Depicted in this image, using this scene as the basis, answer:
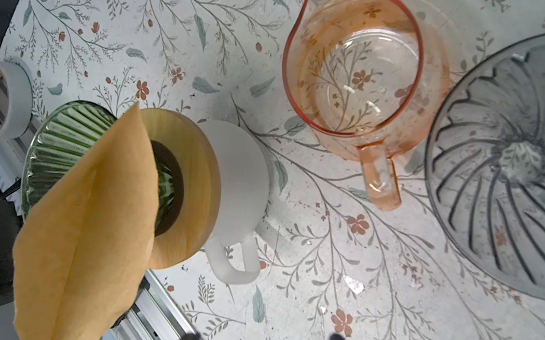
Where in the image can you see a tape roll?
[0,98]

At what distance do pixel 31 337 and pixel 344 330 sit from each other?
0.694 ft

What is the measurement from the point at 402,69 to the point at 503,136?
7.8 centimetres

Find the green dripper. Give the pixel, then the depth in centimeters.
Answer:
(63, 137), 19.9 centimeters

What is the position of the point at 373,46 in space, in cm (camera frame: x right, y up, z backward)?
(7.6, 8.8, -26.2)

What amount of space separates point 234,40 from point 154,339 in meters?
0.29

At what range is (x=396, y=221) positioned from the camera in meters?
0.26

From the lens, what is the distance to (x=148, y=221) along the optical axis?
149 millimetres

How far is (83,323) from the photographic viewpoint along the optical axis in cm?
15.4

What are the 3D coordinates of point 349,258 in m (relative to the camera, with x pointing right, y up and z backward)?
(0.059, -0.064, -0.277)

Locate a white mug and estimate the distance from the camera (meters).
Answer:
(239,183), 0.267 meters

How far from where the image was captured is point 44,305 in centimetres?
14.7

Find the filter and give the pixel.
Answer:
[89, 238]

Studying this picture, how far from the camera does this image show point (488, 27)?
0.23 metres

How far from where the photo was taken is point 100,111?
0.18 metres

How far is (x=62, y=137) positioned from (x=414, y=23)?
201mm

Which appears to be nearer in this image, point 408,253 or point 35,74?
point 408,253

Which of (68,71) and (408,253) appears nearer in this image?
(408,253)

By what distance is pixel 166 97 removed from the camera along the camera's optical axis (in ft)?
1.13

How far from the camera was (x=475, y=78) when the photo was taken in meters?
0.17

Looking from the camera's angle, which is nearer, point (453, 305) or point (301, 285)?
point (453, 305)
